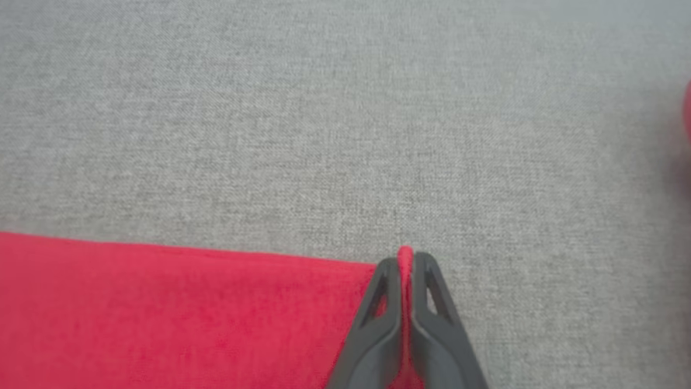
Find the distance between the surface at x=67, y=86 and the camera. -> about 0.150 m
Find the distance between the surface at x=526, y=266 and the camera. -> about 0.105 m
Find the distance between the surface at x=526, y=161 and the camera. -> about 0.122 m
Find the distance between the surface at x=585, y=246 and the camera. -> about 0.106 m
Find the distance between the surface at x=193, y=240 and the camera. -> about 0.116 m
Find the distance between the surface at x=279, y=145 and the camera. -> about 0.130 m
